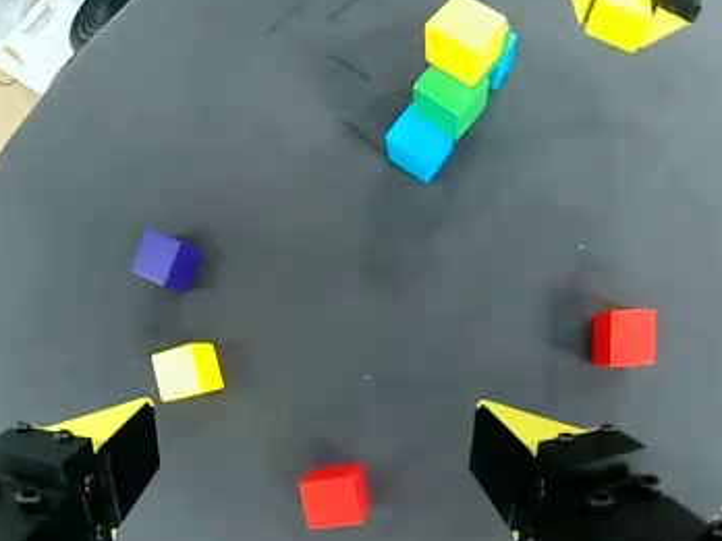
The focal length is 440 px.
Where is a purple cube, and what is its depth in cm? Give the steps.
Position in the image: (164, 260)
Endpoints: (160, 287), (177, 236)
Apparent size = sqrt((177 - 160)**2 + (287 - 236)**2) = 54 px
Real size ~ 3.4 cm
Depth = focal length * real size / apparent size = 440 * 3.4 / 54 = 27.7 cm
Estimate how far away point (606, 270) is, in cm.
21.9
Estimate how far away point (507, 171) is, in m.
0.248
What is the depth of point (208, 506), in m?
0.252
